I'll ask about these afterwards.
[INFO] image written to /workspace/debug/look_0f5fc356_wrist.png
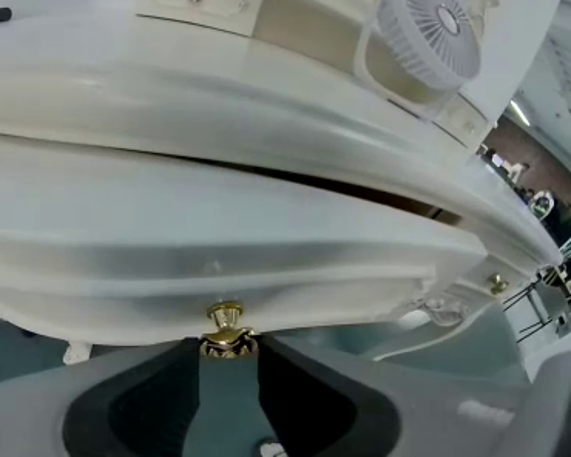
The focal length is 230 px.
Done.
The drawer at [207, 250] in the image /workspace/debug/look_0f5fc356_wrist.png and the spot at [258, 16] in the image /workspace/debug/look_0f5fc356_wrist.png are 14in apart.
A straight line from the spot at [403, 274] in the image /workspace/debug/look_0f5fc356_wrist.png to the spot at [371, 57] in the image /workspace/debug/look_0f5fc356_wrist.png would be 9in long.
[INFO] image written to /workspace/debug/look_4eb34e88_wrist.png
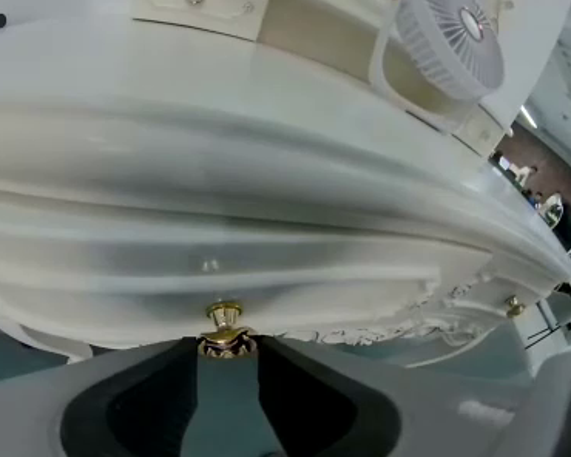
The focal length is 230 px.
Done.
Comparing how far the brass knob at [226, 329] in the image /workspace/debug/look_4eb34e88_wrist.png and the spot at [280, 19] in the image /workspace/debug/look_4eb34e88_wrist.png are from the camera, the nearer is the brass knob at [226, 329] in the image /workspace/debug/look_4eb34e88_wrist.png.
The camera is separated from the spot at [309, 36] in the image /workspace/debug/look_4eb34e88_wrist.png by 11in.
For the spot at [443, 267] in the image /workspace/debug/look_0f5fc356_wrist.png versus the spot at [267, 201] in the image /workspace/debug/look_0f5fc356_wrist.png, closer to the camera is the spot at [267, 201] in the image /workspace/debug/look_0f5fc356_wrist.png.
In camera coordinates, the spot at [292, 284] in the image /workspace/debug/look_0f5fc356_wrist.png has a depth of 5in.
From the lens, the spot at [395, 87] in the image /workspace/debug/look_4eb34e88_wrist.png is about 9in away.
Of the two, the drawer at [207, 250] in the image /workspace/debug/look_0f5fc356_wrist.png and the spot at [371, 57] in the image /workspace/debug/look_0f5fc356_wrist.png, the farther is the spot at [371, 57] in the image /workspace/debug/look_0f5fc356_wrist.png.
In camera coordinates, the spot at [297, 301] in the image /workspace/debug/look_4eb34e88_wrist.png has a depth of 5in.
